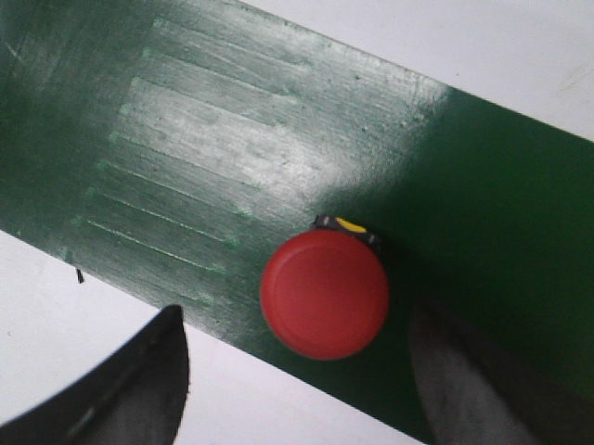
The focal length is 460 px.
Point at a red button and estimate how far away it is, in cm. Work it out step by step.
Location: (325, 298)
Endpoints: (324, 230), (324, 359)
Size in pixels = 359 − 230 = 129 px
True size ≈ 3.8 cm
Depth = focal length × true size / size in pixels = 460 × 3.8 / 129 = 13.6 cm
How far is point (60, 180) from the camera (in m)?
0.226
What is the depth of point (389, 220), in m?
0.204
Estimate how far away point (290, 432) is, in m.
0.284
